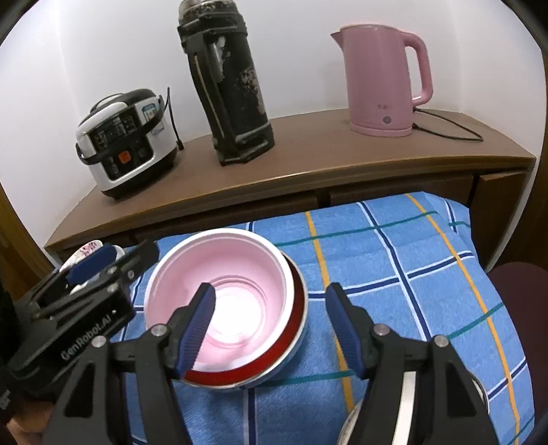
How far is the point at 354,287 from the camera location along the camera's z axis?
7.72 inches

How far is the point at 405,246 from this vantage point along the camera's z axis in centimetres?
21.6

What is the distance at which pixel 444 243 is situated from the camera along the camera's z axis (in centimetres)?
20.2

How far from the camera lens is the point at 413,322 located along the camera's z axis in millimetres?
152

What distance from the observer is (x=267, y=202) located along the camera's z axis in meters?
0.32

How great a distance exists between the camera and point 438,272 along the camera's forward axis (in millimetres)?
180

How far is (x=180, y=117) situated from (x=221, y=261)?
586mm

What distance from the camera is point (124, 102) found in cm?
28.7

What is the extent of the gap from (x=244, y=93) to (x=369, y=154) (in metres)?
0.22

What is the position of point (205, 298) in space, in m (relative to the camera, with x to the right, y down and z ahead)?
(-0.035, 0.039, 0.103)

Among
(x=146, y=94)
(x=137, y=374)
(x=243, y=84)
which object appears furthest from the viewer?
(x=146, y=94)

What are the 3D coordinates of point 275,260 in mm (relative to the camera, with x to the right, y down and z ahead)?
(1, 28, 159)

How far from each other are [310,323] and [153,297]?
0.13 metres

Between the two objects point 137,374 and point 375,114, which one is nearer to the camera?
point 137,374

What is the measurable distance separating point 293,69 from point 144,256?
62.0 cm

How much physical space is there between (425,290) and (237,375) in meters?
0.19

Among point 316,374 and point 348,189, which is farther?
point 348,189

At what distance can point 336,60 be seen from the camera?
0.49m

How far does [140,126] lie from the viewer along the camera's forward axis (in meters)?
0.33

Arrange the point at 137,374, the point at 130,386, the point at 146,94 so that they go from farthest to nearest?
the point at 146,94, the point at 130,386, the point at 137,374

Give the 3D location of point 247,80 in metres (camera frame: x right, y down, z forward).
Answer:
(-0.042, -0.233, 0.302)

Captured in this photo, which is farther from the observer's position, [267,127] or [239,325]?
[267,127]

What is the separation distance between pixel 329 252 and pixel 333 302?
14.0 centimetres
